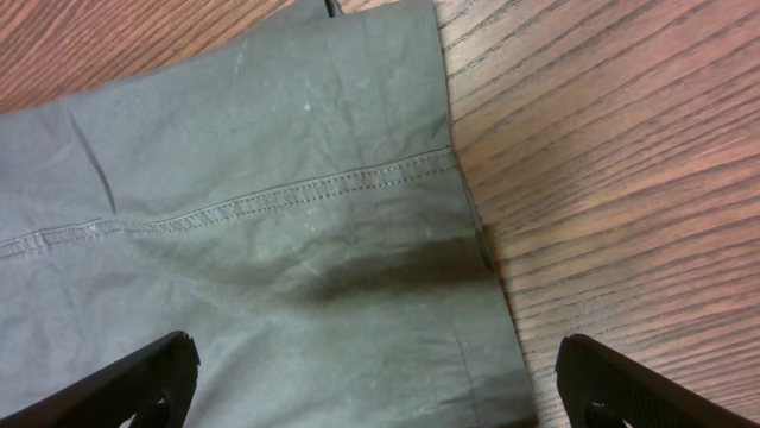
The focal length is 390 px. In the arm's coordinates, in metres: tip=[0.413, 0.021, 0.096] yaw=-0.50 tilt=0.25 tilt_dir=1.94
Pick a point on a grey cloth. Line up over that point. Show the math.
Grey cloth: at (235, 207)
Where the gripper would land: (416, 228)
Gap right in the image: about -0.100 m
Gap up in the image: about 0.005 m
Image right, in the arm's axes = (cos(yaw), sin(yaw)) = (cos(-0.50), sin(-0.50)) = (0.878, -0.479)
Image up, in the arm's axes = (-sin(yaw), cos(yaw)) = (0.479, 0.878)
Move = gap right * image right + gap up * image up = -0.100 * (0.878, -0.479) + 0.005 * (0.479, 0.878) = (-0.085, 0.052) m
Goal = tip + move = (0.413, 0.021) + (-0.085, 0.052) = (0.328, 0.073) m
Distance to move = sqrt((-0.085)^2 + 0.052^2) = 0.100 m
Lined up already (within 0.02 m)? 0.100 >= 0.02, so no
